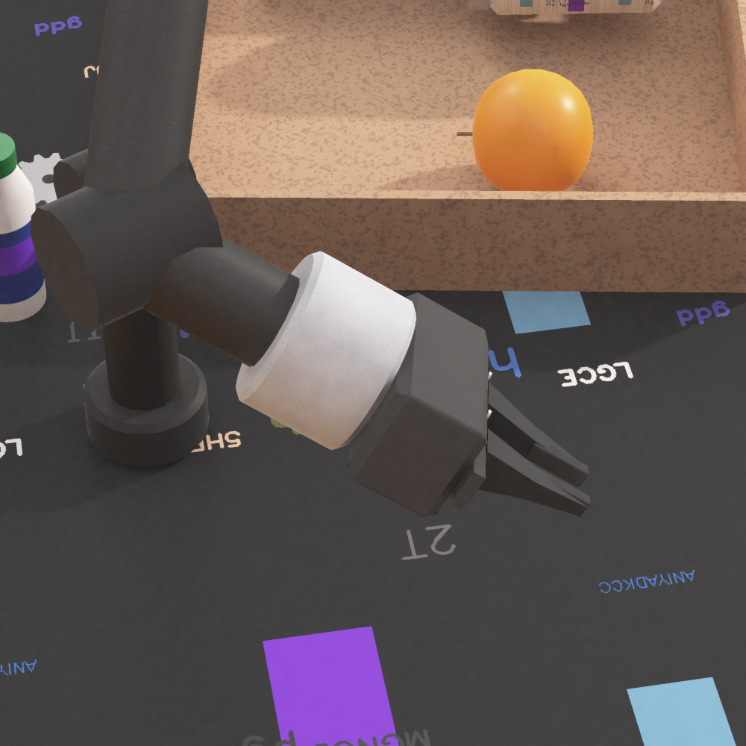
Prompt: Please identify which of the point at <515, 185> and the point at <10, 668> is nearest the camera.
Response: The point at <10, 668>

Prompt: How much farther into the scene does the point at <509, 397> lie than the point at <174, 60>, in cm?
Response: Approx. 49 centimeters

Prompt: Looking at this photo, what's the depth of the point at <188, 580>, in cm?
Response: Approx. 144 centimeters

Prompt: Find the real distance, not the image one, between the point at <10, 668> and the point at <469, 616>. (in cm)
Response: Approx. 25 centimeters

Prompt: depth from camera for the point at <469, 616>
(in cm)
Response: Approx. 142 centimeters

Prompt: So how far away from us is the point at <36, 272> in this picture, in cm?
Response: Approx. 158 centimeters

